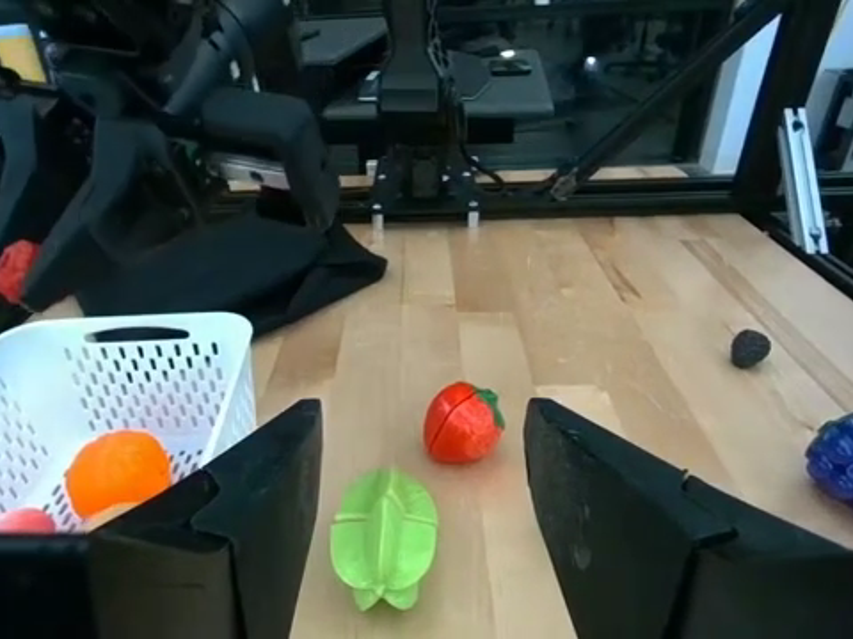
1. ok so the orange ball seen at <118, 473> and the light green fruit, which one is further away from the camera in this shot
Use a full sentence.
Of the pair the orange ball seen at <118, 473> and the light green fruit, the one farther out is the orange ball.
2. the light green fruit how wide
Measure in centimeters. Use a full sentence.
The breadth of the light green fruit is about 4.7 centimeters.
3. What distance separates the light green fruit seen at <382, 529> from the orange ball seen at <118, 473> in centimeters? Use a full sentence.
The distance separating the light green fruit seen at <382, 529> and the orange ball seen at <118, 473> is roughly 14.1 centimeters.
